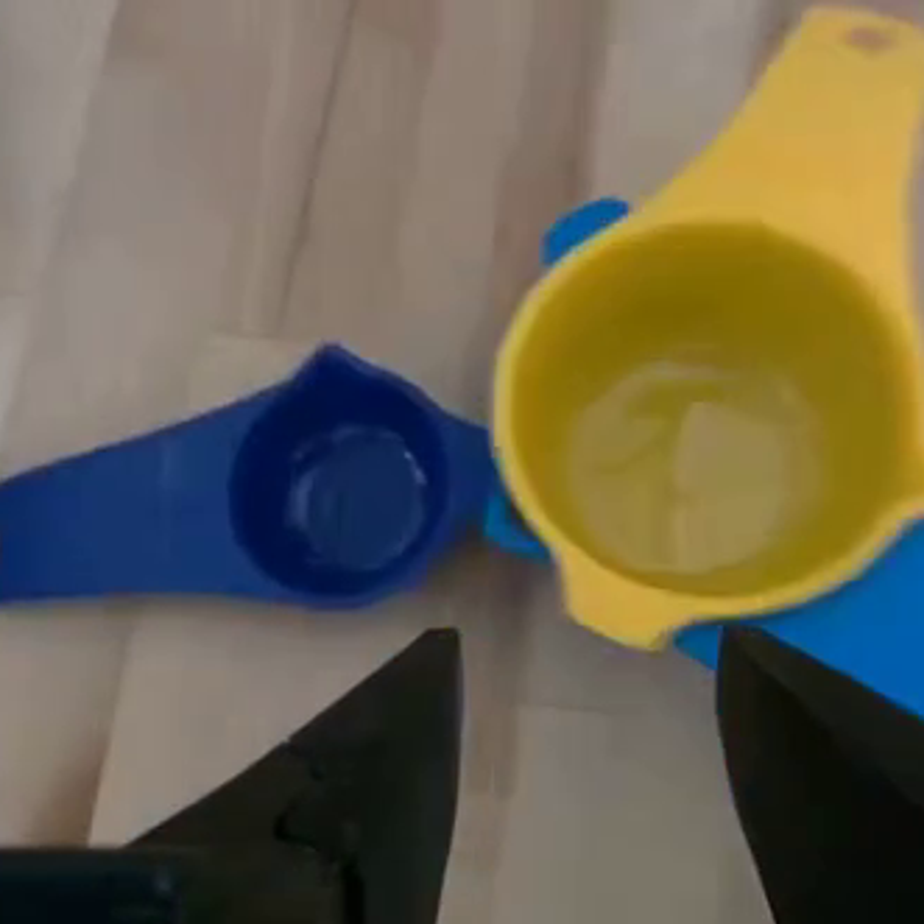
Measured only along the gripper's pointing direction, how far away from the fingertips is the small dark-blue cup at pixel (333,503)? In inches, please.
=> Around 4 inches to go.
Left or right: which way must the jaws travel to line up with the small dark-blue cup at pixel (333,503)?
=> Left, no doubt.
